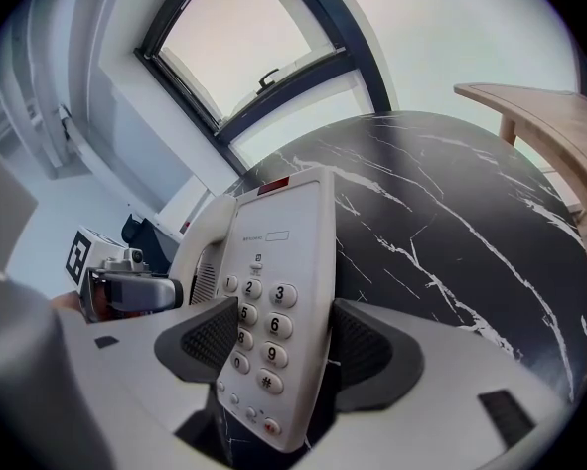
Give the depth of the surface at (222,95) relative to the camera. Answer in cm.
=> The distance between the camera and the surface at (222,95) comes out to 61.1 cm.
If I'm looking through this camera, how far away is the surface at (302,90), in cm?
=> The distance from the camera to the surface at (302,90) is 51.3 cm.
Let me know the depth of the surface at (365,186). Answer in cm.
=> From the viewpoint of this photo, the surface at (365,186) is 17.3 cm away.
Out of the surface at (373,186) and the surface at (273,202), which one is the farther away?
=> Of the surface at (373,186) and the surface at (273,202), the one with the larger depth is the surface at (373,186).
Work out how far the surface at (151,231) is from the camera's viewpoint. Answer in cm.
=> The range from the camera to the surface at (151,231) is 92.9 cm.
